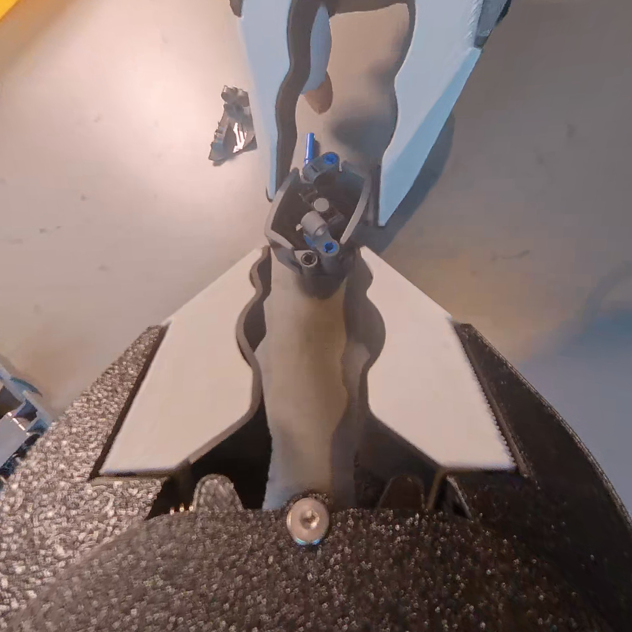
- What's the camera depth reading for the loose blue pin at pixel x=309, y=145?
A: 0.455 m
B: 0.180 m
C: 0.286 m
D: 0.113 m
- B
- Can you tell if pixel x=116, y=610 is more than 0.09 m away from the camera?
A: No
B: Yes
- A
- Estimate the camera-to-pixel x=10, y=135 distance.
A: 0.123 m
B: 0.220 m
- B
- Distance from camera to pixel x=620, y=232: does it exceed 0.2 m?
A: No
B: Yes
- A
